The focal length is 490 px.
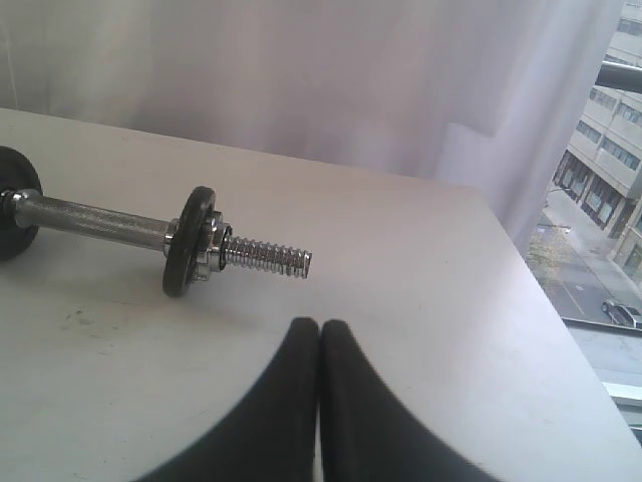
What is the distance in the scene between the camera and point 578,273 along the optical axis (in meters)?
2.017

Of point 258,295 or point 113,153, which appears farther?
point 113,153

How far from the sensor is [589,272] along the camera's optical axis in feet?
6.693

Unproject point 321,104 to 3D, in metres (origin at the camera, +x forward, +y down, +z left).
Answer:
(0.767, -0.179, -0.002)

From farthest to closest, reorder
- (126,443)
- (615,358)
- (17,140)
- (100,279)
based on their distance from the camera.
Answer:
(615,358), (17,140), (100,279), (126,443)

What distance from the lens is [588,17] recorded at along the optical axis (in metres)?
0.703

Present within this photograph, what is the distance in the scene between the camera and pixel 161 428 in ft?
0.995

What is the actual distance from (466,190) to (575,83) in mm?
223

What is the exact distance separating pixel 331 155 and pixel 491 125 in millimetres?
255

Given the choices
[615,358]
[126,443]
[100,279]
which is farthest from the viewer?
[615,358]

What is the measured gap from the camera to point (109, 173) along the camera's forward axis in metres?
0.605

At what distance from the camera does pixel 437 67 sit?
74.3cm

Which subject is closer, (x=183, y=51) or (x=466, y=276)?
(x=466, y=276)

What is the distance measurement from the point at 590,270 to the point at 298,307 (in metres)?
1.987

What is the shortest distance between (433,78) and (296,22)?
22.1 centimetres

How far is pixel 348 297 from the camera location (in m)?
0.452

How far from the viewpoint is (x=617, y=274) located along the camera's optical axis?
2054 millimetres

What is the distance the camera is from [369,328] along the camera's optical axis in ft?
1.367

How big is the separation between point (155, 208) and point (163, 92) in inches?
11.49

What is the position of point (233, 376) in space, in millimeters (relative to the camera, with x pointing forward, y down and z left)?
(348, 109, 61)

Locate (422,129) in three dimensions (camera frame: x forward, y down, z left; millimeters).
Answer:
(784, -145, -163)

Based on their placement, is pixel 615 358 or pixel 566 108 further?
pixel 615 358

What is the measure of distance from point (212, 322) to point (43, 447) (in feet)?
0.462
